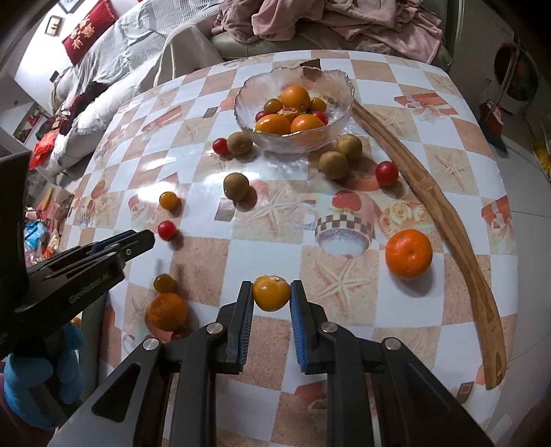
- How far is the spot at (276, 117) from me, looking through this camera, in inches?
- 7.4 in
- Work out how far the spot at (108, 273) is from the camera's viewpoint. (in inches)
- 3.8 in
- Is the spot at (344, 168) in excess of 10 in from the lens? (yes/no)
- no
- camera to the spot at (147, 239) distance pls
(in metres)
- 0.171 m
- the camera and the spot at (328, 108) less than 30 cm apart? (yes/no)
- yes
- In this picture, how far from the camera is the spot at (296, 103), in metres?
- 0.198 m
